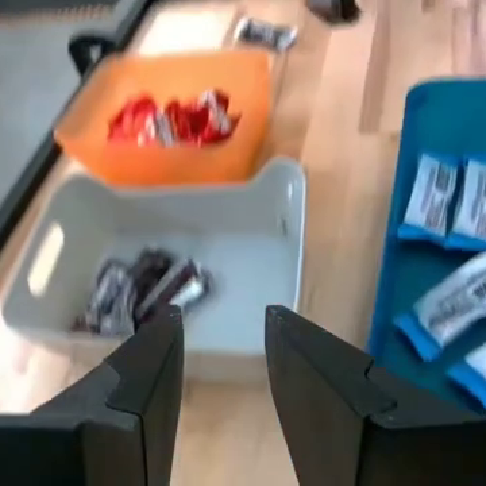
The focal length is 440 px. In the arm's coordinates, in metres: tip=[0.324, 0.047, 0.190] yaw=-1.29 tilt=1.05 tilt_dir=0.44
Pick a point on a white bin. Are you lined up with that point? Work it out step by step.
White bin: pixel (230, 227)
Spot straight below the gripper: (293, 479)
Gap right in the image ≈ -0.021 m
Gap up in the image ≈ 0.183 m
Image right, in the arm's axes = (cos(yaw), sin(yaw)) = (cos(-1.29), sin(-1.29)) = (0.277, -0.961)
Image up, in the arm's axes = (-sin(yaw), cos(yaw)) = (0.961, 0.277)
Move = gap right × image right + gap up × image up = -0.021 × (0.277, -0.961) + 0.183 × (0.961, 0.277) = (0.170, 0.071) m
New position = tip + move = (0.324, 0.047) + (0.170, 0.071) = (0.494, 0.118) m
Distance to move = √(0.170² + 0.071²) = 0.184 m
Lined up (within 0.02 m)? 0.184 ≥ 0.02, so no
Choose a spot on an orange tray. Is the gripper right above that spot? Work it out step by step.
Orange tray: pixel (232, 72)
Spot straight below the gripper: (293, 479)
Gap right in the image ≈ 0.000 m
Gap up in the image ≈ 0.337 m
Image right, in the arm's axes = (cos(yaw), sin(yaw)) = (cos(-1.29), sin(-1.29)) = (0.277, -0.961)
Image up, in the arm's axes = (-sin(yaw), cos(yaw)) = (0.961, 0.277)
Move = gap right × image right + gap up × image up = 0.000 × (0.277, -0.961) + 0.337 × (0.961, 0.277) = (0.324, 0.093) m
New position = tip + move = (0.324, 0.047) + (0.324, 0.093) = (0.648, 0.140) m
Distance to move = √(0.324² + 0.093²) = 0.337 m
Lined up (within 0.02 m)? 0.337 ≥ 0.02, so no
